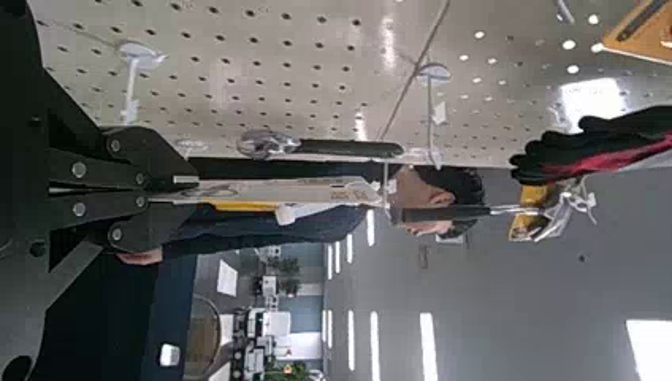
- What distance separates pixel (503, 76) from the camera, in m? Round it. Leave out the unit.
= 0.4
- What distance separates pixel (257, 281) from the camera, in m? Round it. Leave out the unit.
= 7.4
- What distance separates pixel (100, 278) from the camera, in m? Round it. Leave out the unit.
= 1.3
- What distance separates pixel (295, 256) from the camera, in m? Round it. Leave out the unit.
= 7.9
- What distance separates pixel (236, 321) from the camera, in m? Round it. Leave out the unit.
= 6.9
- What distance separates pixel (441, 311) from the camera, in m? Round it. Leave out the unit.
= 3.0
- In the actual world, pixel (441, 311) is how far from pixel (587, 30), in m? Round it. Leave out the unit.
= 3.0
